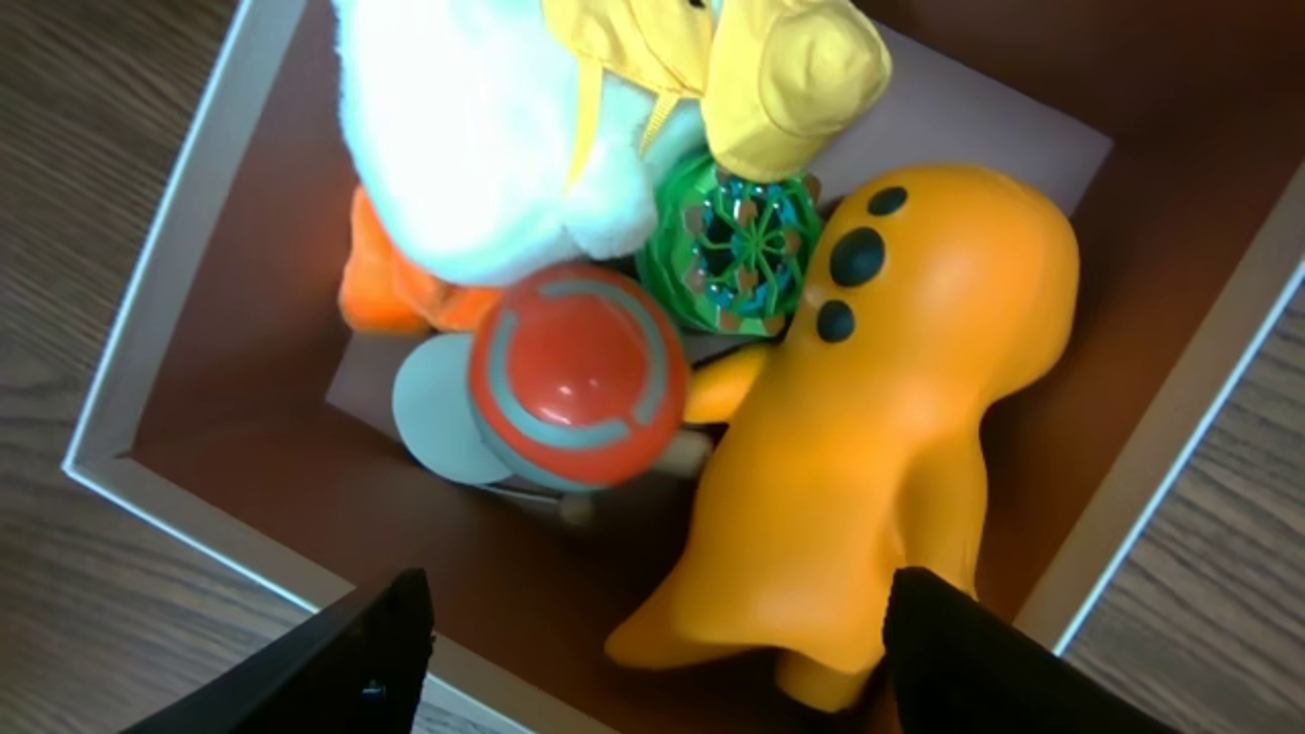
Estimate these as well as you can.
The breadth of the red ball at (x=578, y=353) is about 0.05 metres.
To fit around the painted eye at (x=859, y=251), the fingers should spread 0.01 metres.
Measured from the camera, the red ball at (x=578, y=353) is 0.15 metres away.
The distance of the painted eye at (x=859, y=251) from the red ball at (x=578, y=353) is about 0.07 metres.
